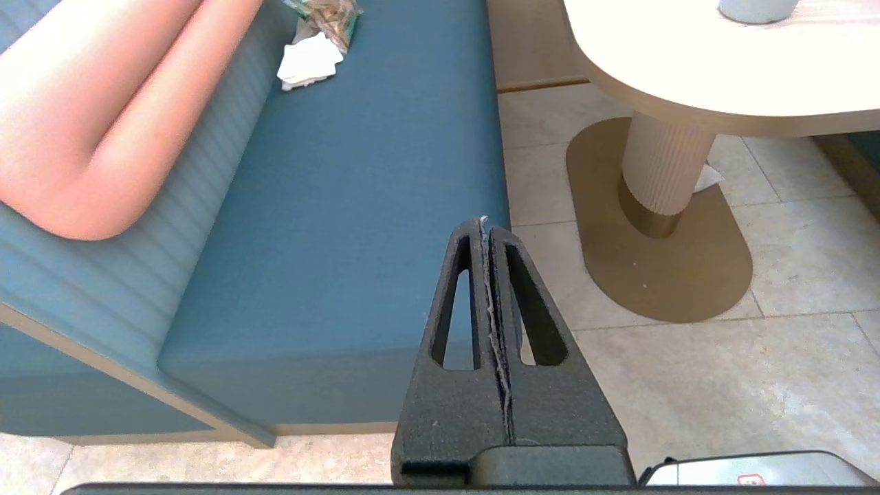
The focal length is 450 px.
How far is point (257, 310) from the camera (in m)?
0.647
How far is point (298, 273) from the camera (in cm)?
67.5
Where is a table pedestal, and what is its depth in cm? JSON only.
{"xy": [664, 172], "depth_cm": 100.3}
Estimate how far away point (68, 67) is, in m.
0.525
